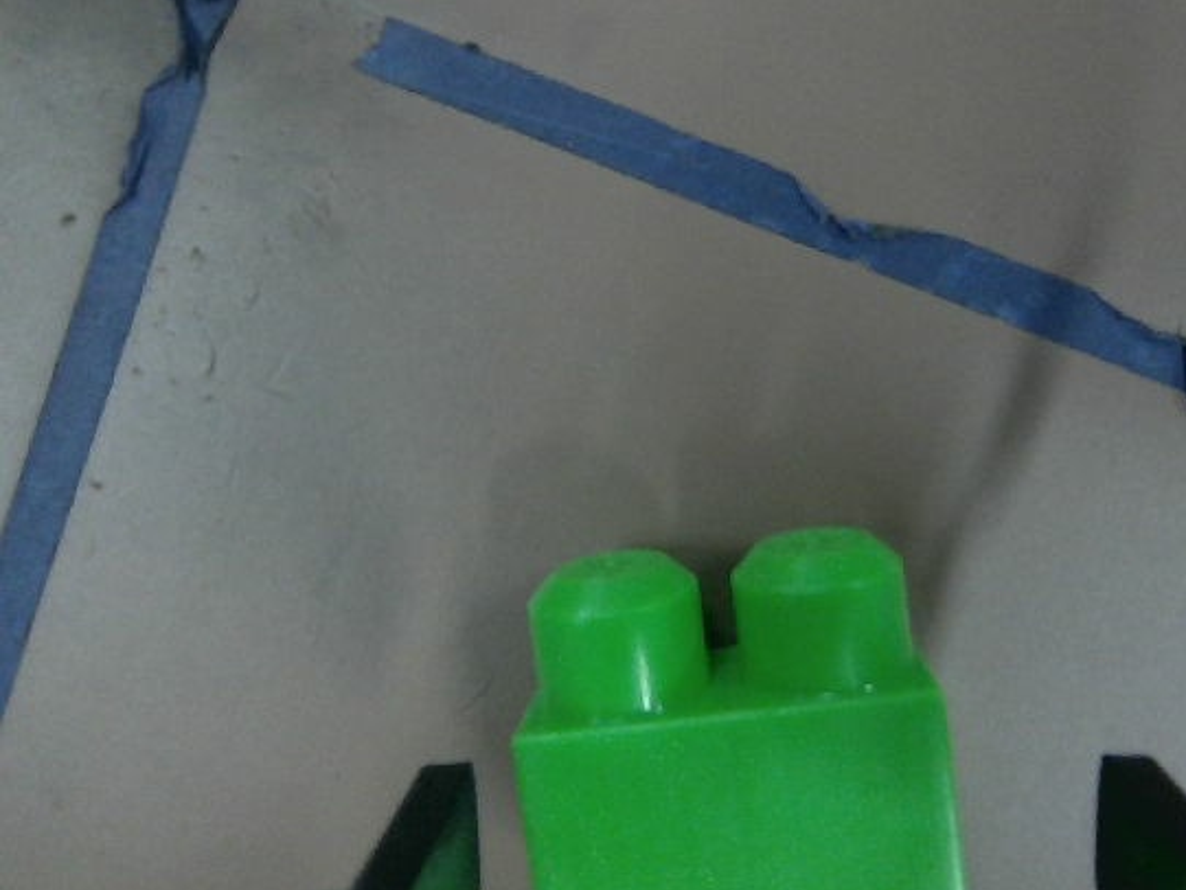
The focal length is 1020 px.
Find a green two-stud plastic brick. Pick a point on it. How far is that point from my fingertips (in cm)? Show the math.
Where the fingertips would meet: at (781, 786), depth ≈ 16.0 cm
Green two-stud plastic brick: at (753, 790), depth ≈ 14.3 cm
Forward = object depth - fingertip depth = 14.3 - 16.0 = -1.7 cm
Right of the fingertips ≈ -0.5 cm
Down from the fingertips ≈ -0.6 cm
Distance = √(forward² + right² + down²) = √((-1.7)² + (-0.5)² + (-0.6)²) = 1.9 cm
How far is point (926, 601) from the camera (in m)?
0.172
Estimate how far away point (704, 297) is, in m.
0.168
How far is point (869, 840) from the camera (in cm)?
14.3
